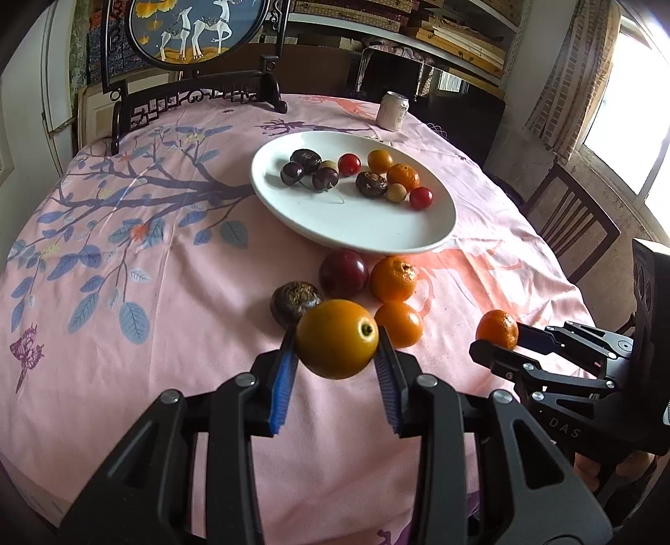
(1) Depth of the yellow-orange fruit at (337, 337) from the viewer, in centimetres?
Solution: approximately 9.5 cm
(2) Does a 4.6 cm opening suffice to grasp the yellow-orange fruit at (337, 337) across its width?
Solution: yes
